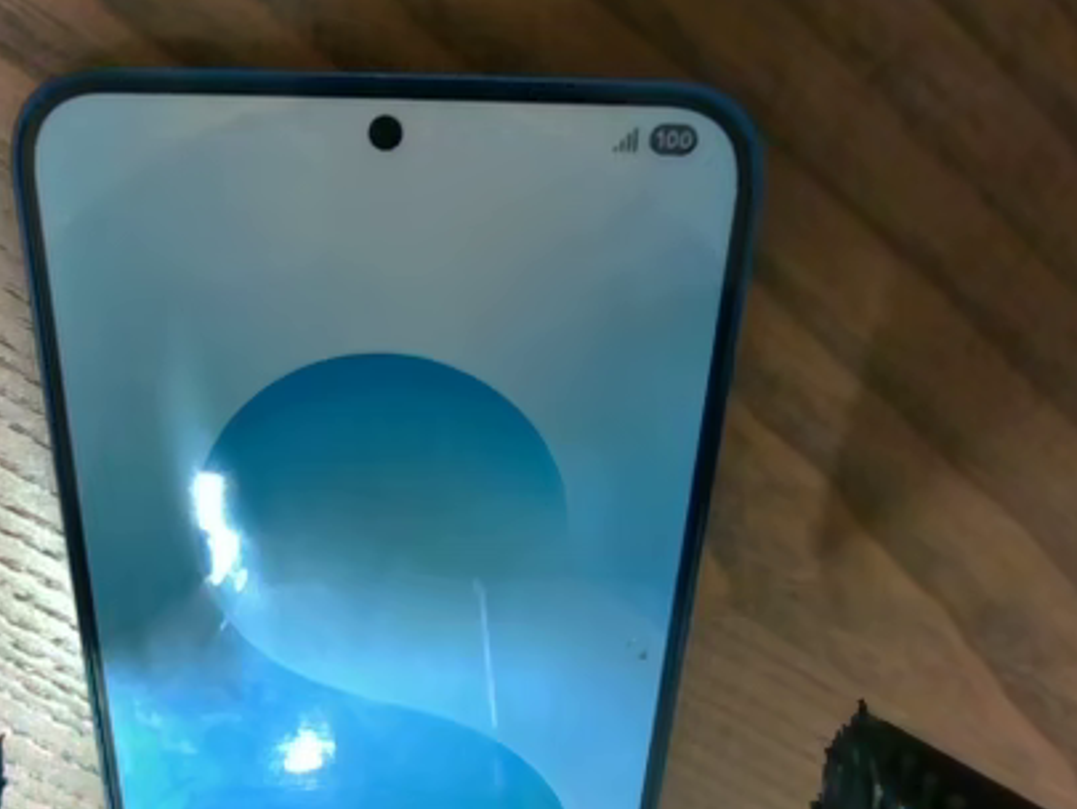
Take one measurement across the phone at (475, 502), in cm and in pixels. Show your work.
Real span ≈ 7.5 cm
Endpoints: (65, 502), (706, 502)
Apparent span = 706 − 65 = 641 px
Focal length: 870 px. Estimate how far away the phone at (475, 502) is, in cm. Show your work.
Depth = focal length × real span / apparent span = 870 × 7.5 / 641 = 10.2 cm
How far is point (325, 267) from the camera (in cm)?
9.1
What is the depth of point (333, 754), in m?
0.114
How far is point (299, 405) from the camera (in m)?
0.096
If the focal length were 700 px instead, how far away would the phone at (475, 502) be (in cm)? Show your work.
Depth = focal length × real span / apparent span = 700 × 7.5 / 641 = 8.2 cm
